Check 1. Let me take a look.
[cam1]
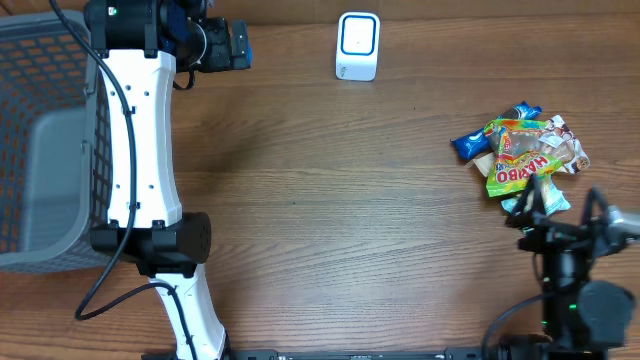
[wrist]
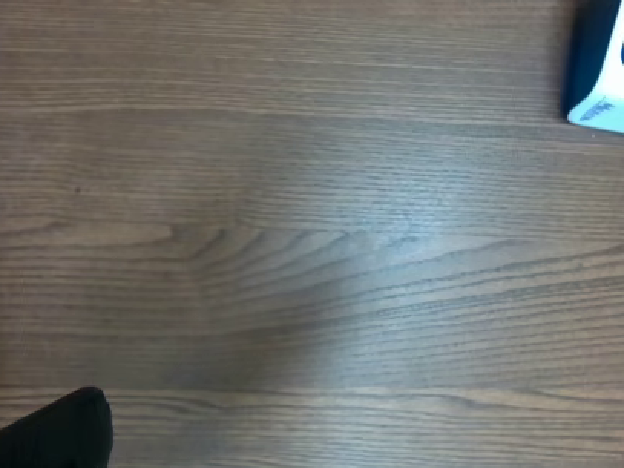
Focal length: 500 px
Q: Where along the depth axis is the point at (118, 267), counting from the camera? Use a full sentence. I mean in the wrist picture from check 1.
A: The camera is separated from the point at (118, 267) by 38.7 centimetres.
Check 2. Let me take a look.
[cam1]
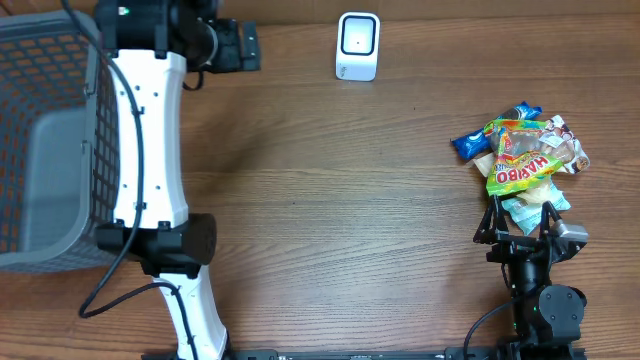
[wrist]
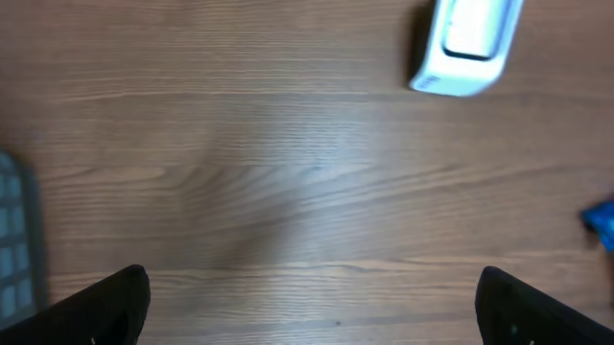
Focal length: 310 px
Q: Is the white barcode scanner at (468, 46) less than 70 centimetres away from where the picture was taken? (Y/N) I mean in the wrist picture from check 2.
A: Y
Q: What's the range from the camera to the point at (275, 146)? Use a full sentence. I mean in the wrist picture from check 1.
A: The camera's distance to the point at (275, 146) comes out to 39.1 centimetres.
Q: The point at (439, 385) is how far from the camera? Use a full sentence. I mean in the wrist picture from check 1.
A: The point at (439, 385) has a depth from the camera of 38.3 centimetres.
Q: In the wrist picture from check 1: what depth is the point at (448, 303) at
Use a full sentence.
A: The point at (448, 303) lies at roughly 38.6 centimetres from the camera.
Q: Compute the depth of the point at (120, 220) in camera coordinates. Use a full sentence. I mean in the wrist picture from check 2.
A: From where the picture was taken, the point at (120, 220) is about 36.4 centimetres away.
